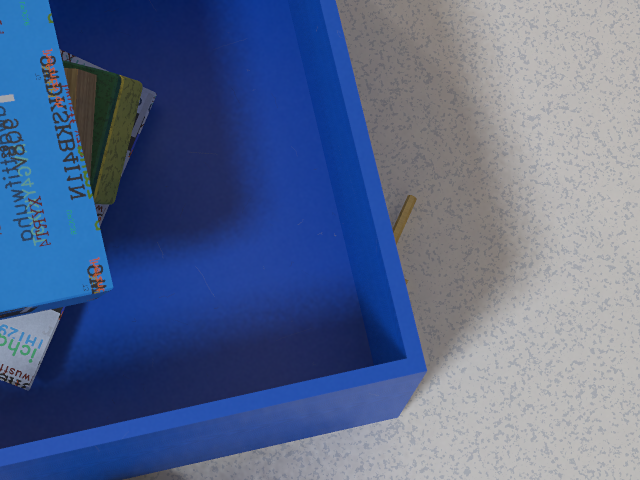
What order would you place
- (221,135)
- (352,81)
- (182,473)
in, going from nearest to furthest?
(352,81), (182,473), (221,135)

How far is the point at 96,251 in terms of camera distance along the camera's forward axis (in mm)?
466

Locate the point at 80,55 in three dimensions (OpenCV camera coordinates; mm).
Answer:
(-134, -103, 641)

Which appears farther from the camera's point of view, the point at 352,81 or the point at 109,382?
the point at 109,382

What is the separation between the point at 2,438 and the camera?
0.588m

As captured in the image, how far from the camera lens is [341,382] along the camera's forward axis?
42.8 cm

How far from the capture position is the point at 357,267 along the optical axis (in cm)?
56.6

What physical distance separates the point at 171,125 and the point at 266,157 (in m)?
0.056

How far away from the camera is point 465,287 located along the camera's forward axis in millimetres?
610

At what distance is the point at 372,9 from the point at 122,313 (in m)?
0.221

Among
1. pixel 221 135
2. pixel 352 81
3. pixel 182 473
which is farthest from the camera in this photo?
pixel 221 135

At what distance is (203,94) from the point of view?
0.635 meters

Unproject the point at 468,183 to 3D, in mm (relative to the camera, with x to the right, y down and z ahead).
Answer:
(81, -31, 625)

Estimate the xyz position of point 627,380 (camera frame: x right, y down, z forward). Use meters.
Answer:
(0.160, 0.073, 0.598)

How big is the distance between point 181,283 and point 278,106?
112 millimetres

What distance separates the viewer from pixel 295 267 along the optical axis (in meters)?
0.610

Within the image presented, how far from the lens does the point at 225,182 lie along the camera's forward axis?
0.622 meters

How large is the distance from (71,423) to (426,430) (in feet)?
0.600

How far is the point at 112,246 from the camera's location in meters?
0.613

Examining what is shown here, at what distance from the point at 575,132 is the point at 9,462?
0.360 meters

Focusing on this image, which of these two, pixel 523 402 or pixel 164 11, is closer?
pixel 523 402

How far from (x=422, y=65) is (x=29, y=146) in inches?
10.15
